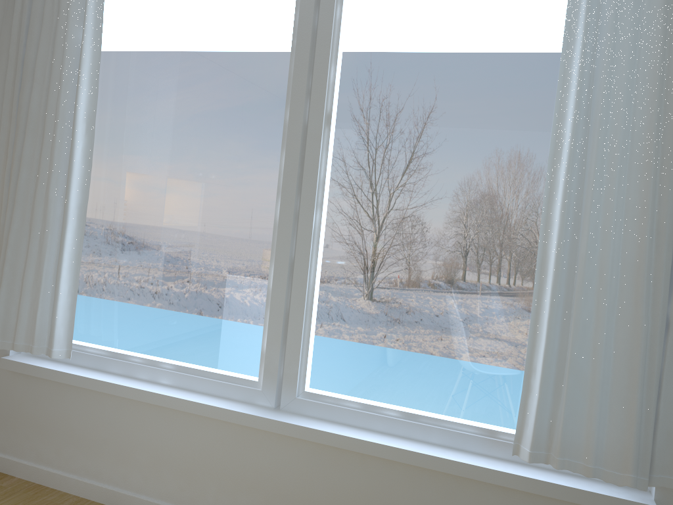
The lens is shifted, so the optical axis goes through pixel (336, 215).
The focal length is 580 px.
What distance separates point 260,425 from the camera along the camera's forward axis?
2.27m

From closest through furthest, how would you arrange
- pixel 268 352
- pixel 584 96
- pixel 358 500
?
1. pixel 584 96
2. pixel 358 500
3. pixel 268 352

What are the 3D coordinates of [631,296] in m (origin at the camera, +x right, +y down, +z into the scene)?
(0.92, 0.25, 1.82)

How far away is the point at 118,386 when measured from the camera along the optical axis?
2489 millimetres

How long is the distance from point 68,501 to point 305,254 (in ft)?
4.99

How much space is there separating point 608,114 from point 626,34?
0.86ft

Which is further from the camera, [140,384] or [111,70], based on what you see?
[111,70]

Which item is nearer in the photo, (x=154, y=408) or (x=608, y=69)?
(x=608, y=69)

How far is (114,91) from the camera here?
2.72 meters

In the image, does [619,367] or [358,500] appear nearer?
[619,367]

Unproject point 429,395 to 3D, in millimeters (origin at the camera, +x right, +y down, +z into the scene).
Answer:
(353, 682, 2208)

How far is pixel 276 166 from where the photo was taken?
2441 millimetres

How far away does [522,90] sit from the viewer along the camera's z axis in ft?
7.00

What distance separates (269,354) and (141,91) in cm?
133

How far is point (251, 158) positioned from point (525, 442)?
1508mm

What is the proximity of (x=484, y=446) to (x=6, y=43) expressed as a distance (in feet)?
8.95

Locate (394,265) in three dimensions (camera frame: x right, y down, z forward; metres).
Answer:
(0.22, 0.19, 2.27)

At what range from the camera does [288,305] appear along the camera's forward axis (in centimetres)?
241

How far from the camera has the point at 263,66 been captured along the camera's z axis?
247 centimetres

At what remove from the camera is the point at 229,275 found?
249 cm

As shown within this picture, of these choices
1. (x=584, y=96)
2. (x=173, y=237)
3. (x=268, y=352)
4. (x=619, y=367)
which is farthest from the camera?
(x=173, y=237)

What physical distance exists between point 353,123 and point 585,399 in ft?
4.24

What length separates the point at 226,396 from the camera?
2.45 metres
